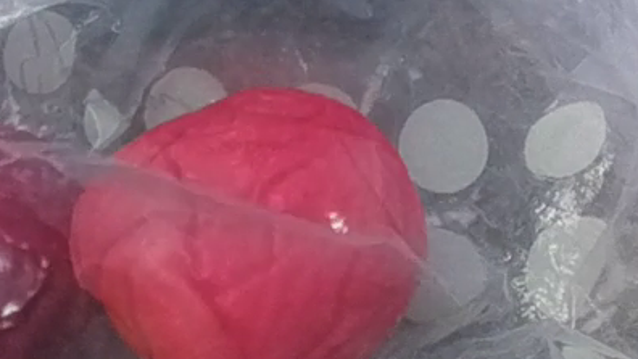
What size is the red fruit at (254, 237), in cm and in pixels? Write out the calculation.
Physical size ≈ 5.6 cm
Edges: (147, 134), (373, 353)
Size in the image = √((373 - 147)² + (353 - 134)²) = 315 px
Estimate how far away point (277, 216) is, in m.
0.09
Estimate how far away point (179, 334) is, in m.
0.08
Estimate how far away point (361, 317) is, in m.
0.09
